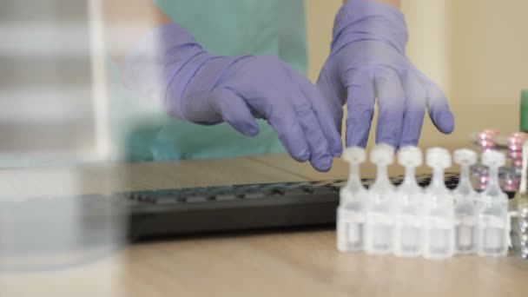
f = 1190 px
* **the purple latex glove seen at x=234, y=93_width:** 8.9 centimeters
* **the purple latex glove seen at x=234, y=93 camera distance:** 108.5 centimeters
